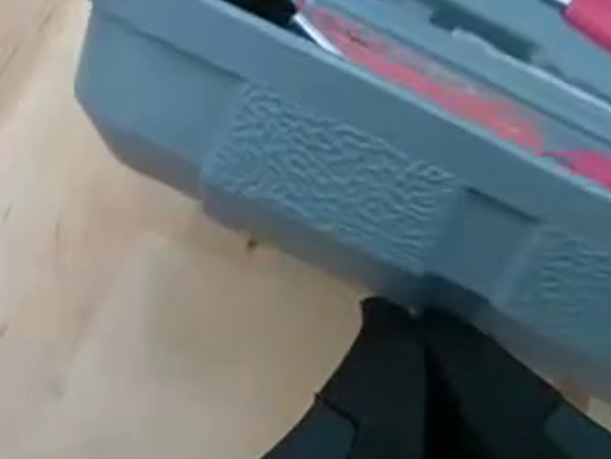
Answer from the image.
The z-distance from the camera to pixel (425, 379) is 80 millimeters.
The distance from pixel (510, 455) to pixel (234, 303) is 146 millimeters.
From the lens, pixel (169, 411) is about 194 millimeters away.
